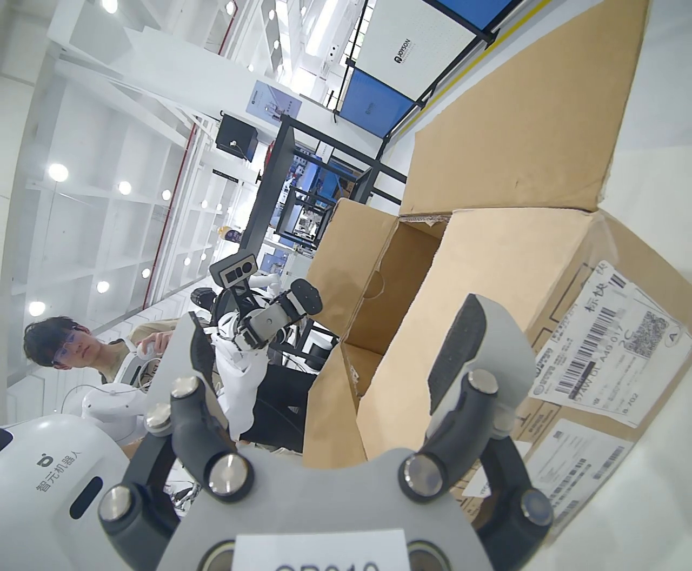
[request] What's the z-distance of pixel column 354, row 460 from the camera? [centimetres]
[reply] Pixel column 354, row 460 sits about 24.3 cm away.
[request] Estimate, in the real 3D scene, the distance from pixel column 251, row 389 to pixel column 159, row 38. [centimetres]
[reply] They're about 493.8 cm apart.
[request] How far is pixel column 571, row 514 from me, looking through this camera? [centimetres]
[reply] Maybe 19.5 cm.
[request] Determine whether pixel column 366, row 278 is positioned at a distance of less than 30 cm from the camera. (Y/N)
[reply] N
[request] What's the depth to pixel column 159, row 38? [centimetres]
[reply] Around 314.2 cm.
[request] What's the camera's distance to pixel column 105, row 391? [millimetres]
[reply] I'd say 545 mm.
